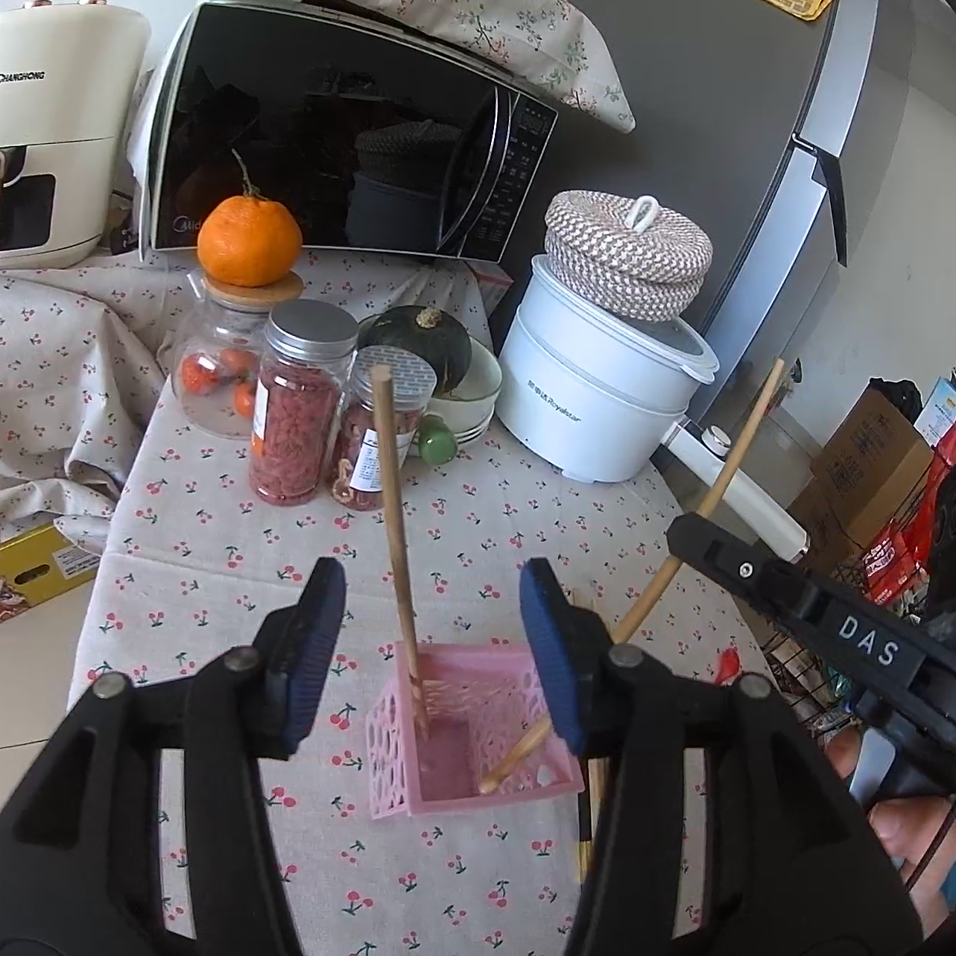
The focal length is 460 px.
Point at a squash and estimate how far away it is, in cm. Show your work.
Pixel: (423, 331)
Edges: (379, 315), (467, 369)
Size in pixels = √((467 − 379)² + (369 − 315)²) = 103 px
Actual size ≈ 9.5 cm
Depth = focal length × actual size ÷ size in pixels = 460 × 9.5 ÷ 103 = 42.4 cm
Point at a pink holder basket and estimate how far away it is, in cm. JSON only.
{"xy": [481, 691], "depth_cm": 22.1}
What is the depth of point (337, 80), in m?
0.314
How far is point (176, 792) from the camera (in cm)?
16.6
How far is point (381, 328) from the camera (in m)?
0.397
